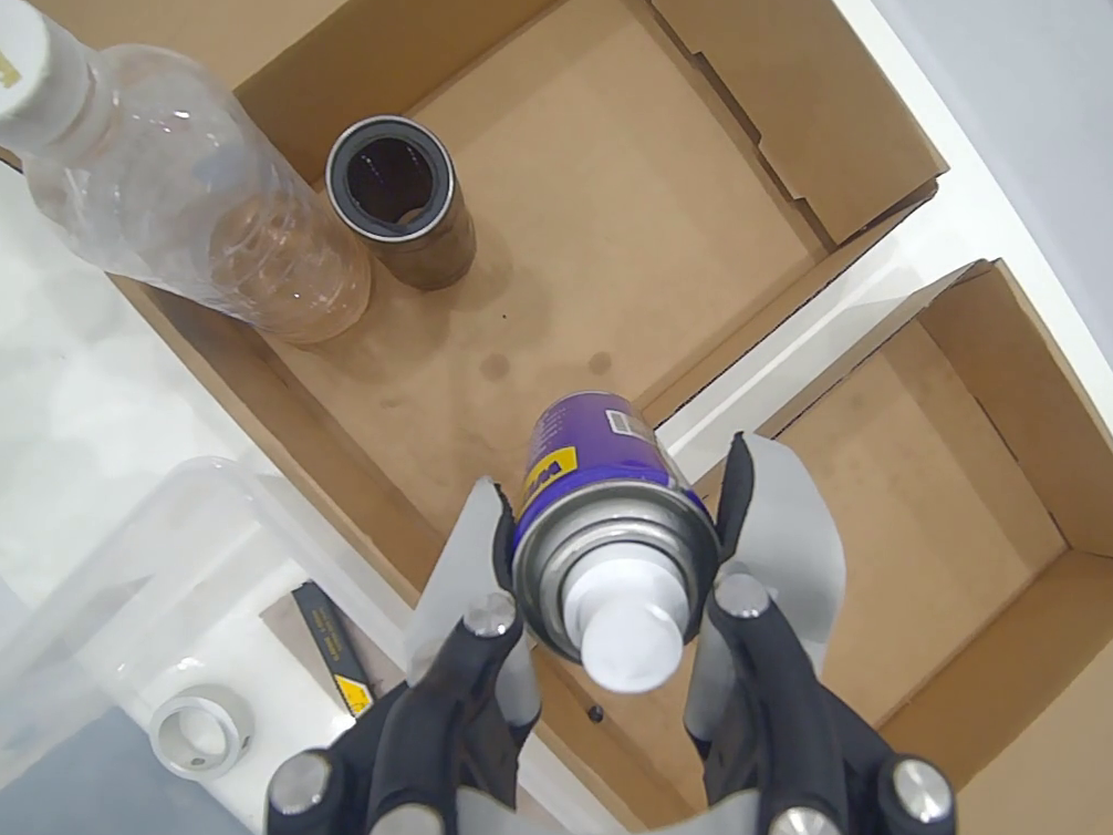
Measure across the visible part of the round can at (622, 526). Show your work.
Physical span ≈ 3.7 cm
Opposite edges: (517, 526), (713, 526)
Span in the image = 713 − 517 = 196 px
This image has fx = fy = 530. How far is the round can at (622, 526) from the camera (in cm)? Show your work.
Depth = focal length × physical span / span in the image = 530 × 3.7 / 196 = 10.0 cm
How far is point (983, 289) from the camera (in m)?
0.264
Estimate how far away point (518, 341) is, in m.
0.287
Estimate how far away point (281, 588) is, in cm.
28.2
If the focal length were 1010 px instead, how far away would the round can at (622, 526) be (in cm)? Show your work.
Depth = focal length × physical span / span in the image = 1010 × 3.7 / 196 = 19.1 cm
